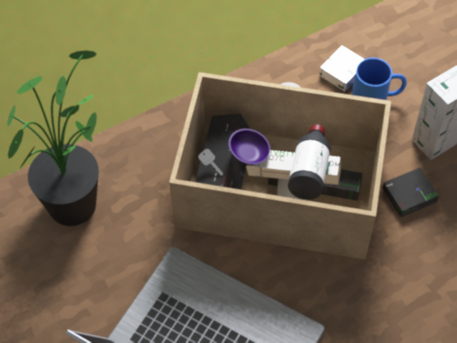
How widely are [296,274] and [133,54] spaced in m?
1.65

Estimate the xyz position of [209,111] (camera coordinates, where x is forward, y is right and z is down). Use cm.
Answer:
(199.8, -3.9, -12.3)

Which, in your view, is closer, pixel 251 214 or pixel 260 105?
pixel 251 214

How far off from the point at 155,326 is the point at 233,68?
163.3cm

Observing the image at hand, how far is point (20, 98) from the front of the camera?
127.02 inches

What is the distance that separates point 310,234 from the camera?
1.83m

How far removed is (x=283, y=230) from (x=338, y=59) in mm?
461

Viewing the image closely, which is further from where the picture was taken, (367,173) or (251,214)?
(367,173)

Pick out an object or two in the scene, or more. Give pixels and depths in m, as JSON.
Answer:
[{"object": "bowl", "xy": [249, 146], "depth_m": 1.889}, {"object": "box", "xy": [340, 68], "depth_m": 2.087}]

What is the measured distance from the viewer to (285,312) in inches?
70.97

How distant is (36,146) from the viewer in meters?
3.12

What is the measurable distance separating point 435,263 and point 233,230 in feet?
1.29

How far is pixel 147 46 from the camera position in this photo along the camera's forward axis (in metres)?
3.34

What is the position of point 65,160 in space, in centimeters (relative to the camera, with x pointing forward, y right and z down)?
(181.8, -30.7, -2.1)

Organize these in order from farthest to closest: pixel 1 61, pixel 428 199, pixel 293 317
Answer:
pixel 1 61, pixel 428 199, pixel 293 317

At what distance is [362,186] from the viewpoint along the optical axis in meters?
1.96

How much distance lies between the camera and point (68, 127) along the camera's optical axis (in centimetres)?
316.2

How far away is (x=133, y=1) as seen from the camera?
11.323ft
